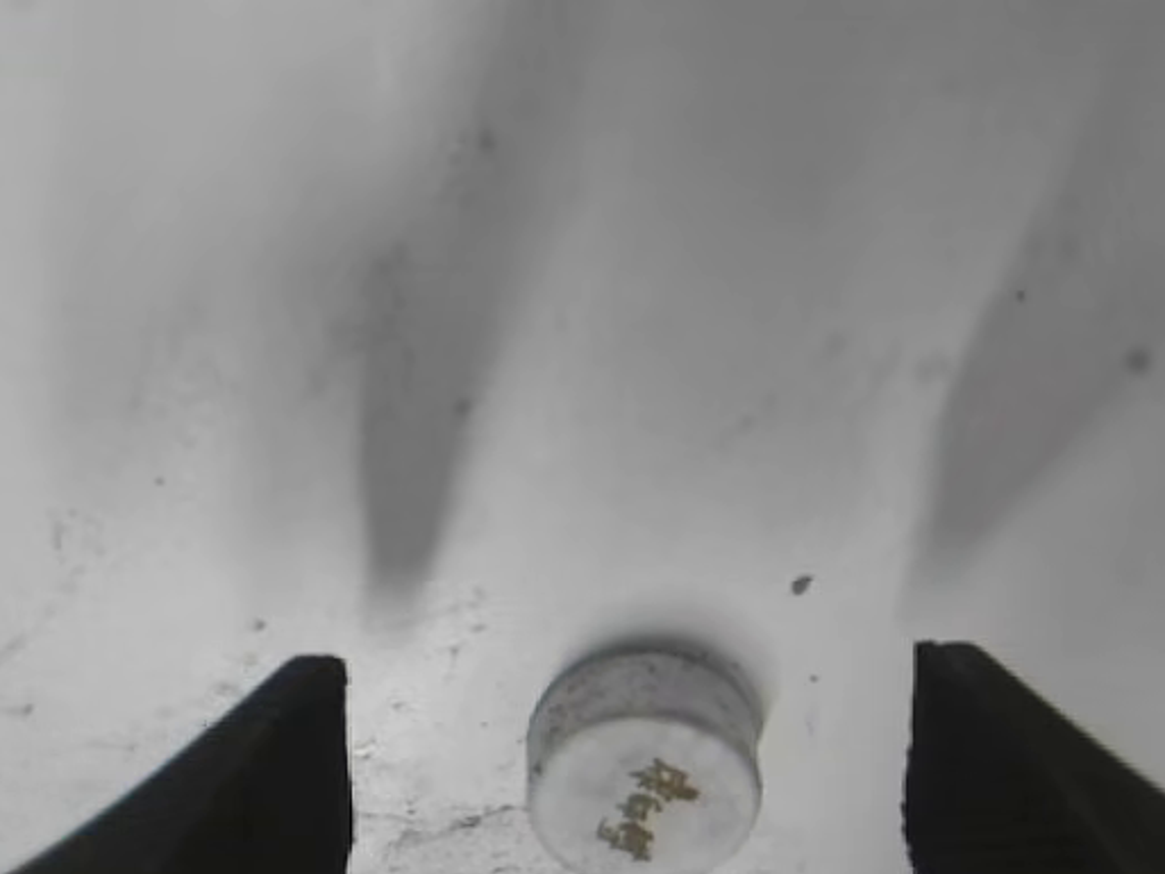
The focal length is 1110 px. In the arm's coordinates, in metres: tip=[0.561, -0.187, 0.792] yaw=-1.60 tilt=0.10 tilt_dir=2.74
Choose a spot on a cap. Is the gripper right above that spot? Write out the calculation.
Cap: pixel (643, 763)
Where the gripper would land: (639, 674)
Error right in the image ≈ 0.000 m
Error up in the image ≈ -0.010 m
Image right, in the arm's axes = (cos(yaw), sin(yaw)) = (cos(-1.60), sin(-1.60)) = (-0.029, -1.000)
Image up, in the arm's axes = (-sin(yaw), cos(yaw)) = (1.000, -0.029)
Move = error right × image right + error up × image up = 0.000 × (-0.029, -1.000) + (-0.010) × (1.000, -0.029) = (-0.010, 0.000) m
New position = tip + move = (0.561, -0.187) + (-0.010, 0.000) = (0.551, -0.187) m
Length of the move = √((-0.010)² + 0.000²) = 0.010 m
Lined up (within 0.02 m)? 0.010 < 0.02, so yes
